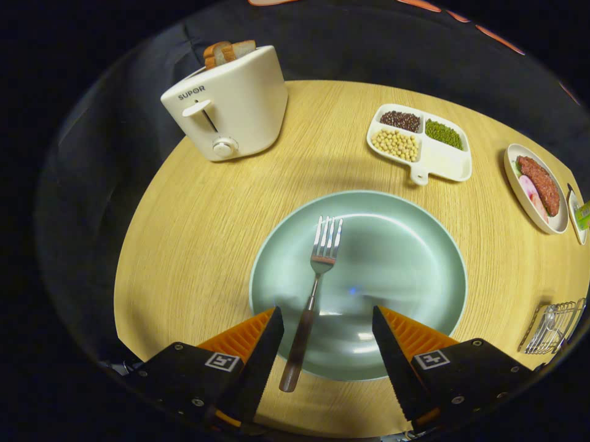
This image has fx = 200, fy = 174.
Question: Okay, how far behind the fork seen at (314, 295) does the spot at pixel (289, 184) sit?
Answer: 8.0 cm

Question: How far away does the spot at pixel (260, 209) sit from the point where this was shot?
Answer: 24.0 cm

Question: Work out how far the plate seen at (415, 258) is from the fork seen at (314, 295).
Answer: 10.8 cm

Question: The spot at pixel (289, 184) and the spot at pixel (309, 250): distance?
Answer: 10.2 cm

